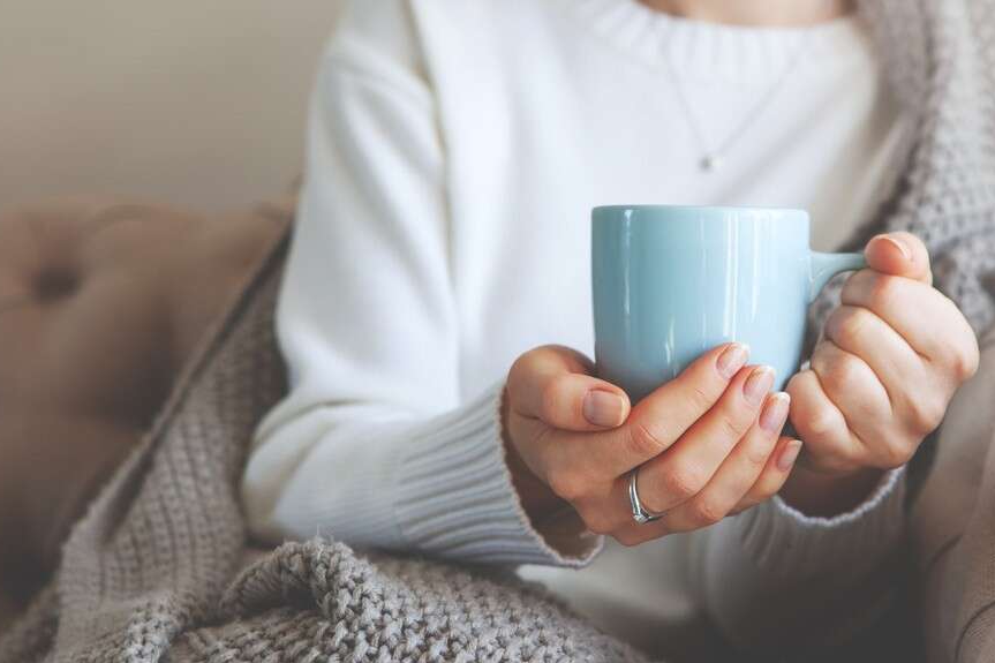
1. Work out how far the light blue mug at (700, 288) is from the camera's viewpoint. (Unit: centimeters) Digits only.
51.8
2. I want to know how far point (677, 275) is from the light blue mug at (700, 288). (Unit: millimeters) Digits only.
10
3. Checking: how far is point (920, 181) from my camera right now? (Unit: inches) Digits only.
28.9
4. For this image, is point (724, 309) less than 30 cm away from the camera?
No.
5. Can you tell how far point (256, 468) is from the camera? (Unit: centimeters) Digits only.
74.3
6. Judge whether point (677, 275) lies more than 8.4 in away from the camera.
Yes.
